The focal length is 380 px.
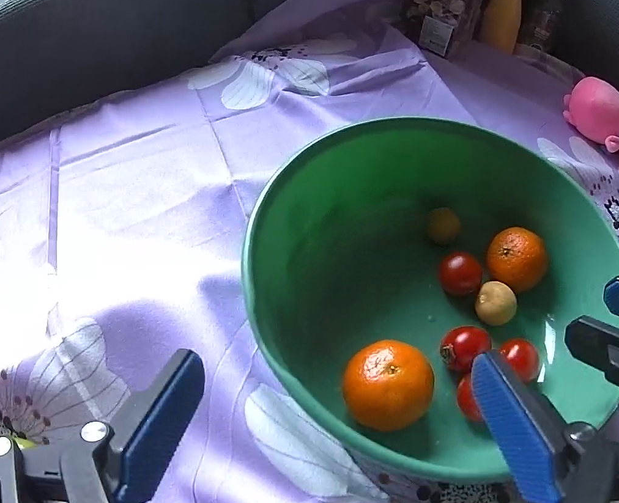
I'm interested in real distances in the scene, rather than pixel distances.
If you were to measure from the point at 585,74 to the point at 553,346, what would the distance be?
0.555 meters

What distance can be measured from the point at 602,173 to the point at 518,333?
0.838ft

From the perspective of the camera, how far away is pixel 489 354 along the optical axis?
0.103 m

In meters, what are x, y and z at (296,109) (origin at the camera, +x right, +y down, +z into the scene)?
(-0.013, -0.132, 0.330)

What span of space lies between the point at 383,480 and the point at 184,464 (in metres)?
0.104

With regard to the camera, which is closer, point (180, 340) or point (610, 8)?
point (180, 340)

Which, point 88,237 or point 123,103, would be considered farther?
point 123,103

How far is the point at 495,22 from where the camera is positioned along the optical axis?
485 mm

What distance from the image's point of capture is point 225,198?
26.9 centimetres

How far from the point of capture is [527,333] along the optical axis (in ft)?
0.682

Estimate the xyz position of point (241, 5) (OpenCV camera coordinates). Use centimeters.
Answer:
(-10.1, -33.7, 43.0)

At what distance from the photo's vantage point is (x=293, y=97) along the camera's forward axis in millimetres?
335

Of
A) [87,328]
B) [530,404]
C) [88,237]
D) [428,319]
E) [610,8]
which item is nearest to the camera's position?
[530,404]

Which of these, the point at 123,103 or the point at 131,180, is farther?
the point at 123,103

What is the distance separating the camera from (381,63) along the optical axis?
14.66 inches

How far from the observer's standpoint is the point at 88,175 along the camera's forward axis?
0.306 metres

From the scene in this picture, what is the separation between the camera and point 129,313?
0.195m

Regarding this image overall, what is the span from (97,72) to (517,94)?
55.1 cm

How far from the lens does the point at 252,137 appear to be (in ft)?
1.058

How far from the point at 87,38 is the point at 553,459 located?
1.815ft

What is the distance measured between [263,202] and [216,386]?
0.092 metres

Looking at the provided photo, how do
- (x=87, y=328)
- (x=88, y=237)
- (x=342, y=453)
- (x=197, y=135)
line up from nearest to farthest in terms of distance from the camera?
(x=342, y=453), (x=87, y=328), (x=88, y=237), (x=197, y=135)

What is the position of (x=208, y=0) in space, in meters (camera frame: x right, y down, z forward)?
(-0.142, -0.332, 0.407)
